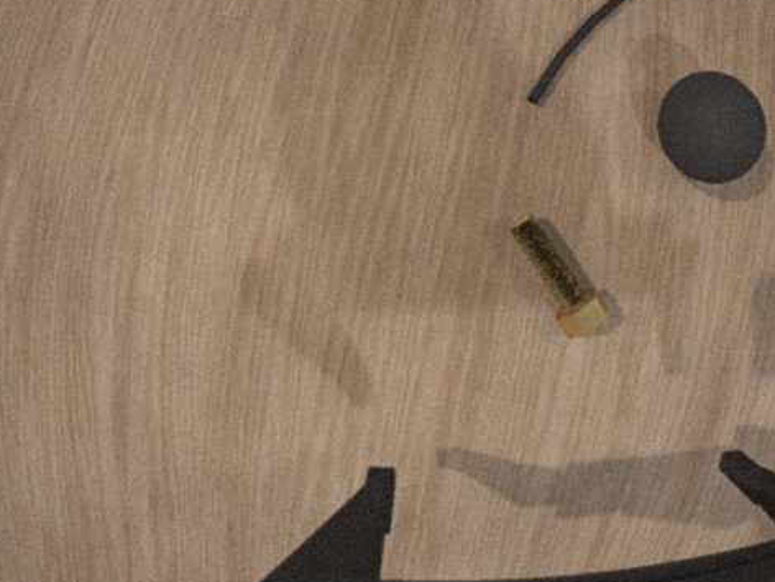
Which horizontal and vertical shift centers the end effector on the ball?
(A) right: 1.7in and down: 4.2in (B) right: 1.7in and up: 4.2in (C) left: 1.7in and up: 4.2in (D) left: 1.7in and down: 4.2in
(B)
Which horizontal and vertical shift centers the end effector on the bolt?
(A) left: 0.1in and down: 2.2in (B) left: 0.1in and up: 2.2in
(B)
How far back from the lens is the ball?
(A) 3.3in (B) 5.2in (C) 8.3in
(B)
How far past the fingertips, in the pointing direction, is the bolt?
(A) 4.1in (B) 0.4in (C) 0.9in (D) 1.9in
(C)
